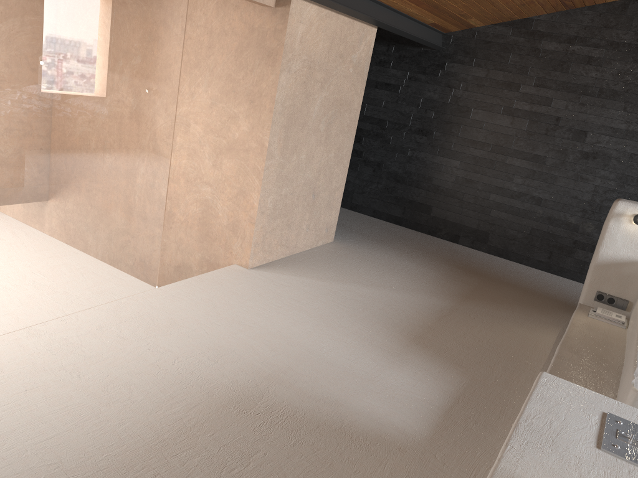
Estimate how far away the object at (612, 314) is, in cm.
434.6
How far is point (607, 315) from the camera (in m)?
4.353
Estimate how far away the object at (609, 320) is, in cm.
435.6
